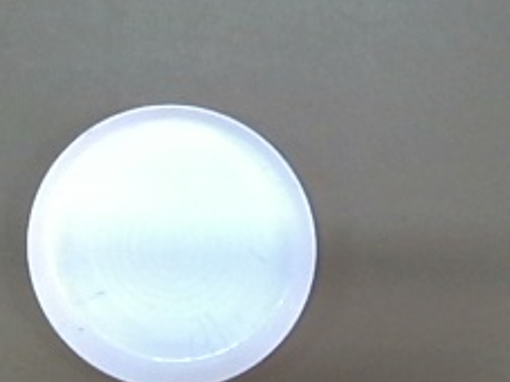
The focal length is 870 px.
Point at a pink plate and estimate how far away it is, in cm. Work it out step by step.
Pixel: (171, 246)
Endpoints: (28, 248), (315, 248)
Apparent span = 315 − 28 = 287 px
Physical span ≈ 18.7 cm
Depth = focal length × physical span / apparent span = 870 × 18.7 / 287 = 56.7 cm
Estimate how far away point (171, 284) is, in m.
0.575
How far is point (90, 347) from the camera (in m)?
0.578
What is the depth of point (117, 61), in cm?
55.9
